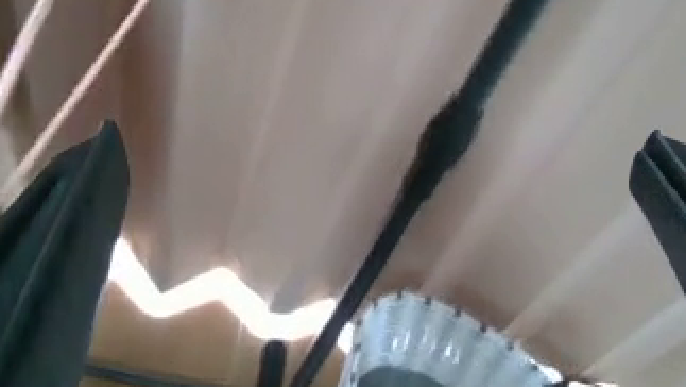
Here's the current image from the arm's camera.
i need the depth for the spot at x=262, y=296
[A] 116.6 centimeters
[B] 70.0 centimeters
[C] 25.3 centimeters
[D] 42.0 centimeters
A
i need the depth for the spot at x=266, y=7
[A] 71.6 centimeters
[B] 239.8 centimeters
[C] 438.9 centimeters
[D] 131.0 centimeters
A
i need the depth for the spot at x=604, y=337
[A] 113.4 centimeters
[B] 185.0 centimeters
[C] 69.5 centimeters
A
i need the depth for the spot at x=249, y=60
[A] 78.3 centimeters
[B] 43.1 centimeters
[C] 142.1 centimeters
A
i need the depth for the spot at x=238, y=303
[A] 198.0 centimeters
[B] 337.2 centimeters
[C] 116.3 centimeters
C
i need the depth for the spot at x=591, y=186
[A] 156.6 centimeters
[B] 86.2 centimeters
B
